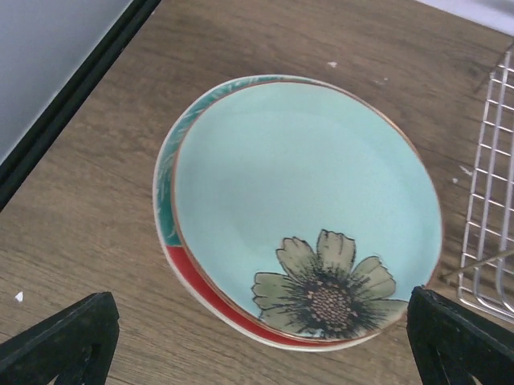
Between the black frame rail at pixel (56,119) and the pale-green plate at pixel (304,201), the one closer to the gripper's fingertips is the pale-green plate.
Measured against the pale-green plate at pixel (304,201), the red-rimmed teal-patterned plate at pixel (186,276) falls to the left in the image.
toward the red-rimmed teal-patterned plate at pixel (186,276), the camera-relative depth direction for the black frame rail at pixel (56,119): closer
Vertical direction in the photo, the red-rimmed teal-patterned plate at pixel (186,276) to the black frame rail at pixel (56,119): up.
